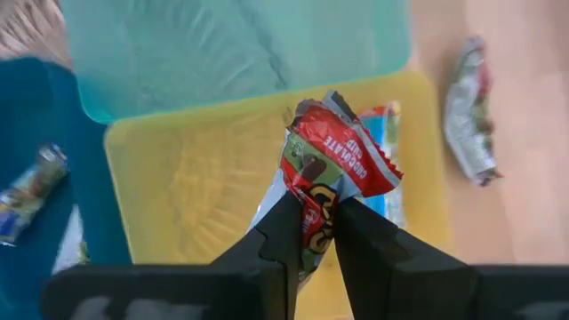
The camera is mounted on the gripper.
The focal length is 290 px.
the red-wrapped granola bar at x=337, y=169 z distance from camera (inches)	4
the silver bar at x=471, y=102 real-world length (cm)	11
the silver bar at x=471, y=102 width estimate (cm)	4
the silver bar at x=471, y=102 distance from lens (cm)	25
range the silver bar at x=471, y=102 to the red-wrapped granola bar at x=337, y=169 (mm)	223
